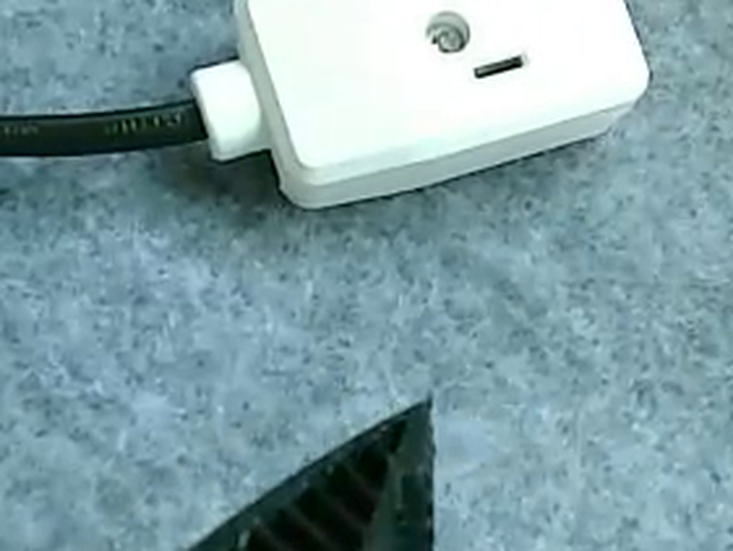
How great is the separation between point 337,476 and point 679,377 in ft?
0.220

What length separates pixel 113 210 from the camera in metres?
0.162

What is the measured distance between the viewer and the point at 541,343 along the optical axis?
164 millimetres

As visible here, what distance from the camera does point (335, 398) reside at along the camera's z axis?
16.0cm

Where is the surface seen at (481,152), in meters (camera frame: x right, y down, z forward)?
(0.015, -0.016, 0.156)

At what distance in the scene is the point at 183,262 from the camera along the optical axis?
0.530 ft

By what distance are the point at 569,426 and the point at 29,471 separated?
7.1 centimetres

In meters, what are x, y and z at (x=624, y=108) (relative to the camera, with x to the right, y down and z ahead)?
(0.035, -0.022, 0.155)

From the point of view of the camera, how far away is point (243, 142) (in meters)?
0.152

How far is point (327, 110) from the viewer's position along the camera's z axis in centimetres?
14.9

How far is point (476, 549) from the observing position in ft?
0.516

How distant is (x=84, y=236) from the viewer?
161 mm

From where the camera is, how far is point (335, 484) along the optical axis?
11.7 centimetres

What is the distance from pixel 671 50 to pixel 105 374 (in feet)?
0.309

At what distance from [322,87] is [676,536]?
78 mm

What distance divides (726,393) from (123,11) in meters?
0.100

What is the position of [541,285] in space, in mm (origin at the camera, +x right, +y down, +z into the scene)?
(25, 1, 166)

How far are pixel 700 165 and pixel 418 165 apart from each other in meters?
0.047
